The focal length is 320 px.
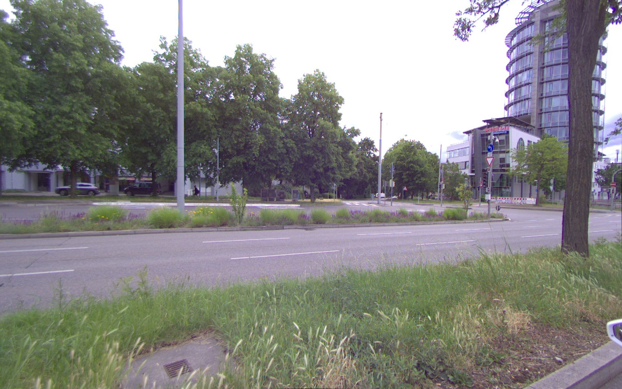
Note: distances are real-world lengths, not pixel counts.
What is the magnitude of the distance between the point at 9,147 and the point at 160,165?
10527 mm

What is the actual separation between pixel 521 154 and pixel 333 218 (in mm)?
43728

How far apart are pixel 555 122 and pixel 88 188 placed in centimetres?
9316

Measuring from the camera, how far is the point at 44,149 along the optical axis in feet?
76.5

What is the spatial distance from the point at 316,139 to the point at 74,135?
1999cm

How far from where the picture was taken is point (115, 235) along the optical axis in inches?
427

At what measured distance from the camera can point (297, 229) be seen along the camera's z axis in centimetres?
1377

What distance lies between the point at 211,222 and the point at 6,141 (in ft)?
52.7

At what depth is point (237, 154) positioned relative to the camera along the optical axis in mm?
31433

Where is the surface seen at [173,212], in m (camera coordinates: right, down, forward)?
(-5.77, 0.62, 13.12)

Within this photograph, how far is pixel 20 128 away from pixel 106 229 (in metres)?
15.1

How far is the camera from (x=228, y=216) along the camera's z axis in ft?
47.1

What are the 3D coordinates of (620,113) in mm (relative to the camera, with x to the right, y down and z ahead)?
(12531, -3253, 13021)

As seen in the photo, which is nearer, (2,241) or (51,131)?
(2,241)

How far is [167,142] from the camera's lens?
94.1 ft

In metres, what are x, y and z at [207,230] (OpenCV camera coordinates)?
(-4.18, 1.28, 12.60)

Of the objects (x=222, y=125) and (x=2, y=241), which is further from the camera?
(x=222, y=125)

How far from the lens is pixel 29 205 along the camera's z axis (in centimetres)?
1932

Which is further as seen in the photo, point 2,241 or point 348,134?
point 348,134

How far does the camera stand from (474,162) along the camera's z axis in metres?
67.5

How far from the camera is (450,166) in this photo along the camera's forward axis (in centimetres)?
5682

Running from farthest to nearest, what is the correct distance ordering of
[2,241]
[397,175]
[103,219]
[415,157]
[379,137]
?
[397,175] → [415,157] → [379,137] → [103,219] → [2,241]

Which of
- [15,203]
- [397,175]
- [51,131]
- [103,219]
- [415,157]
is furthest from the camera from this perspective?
[397,175]
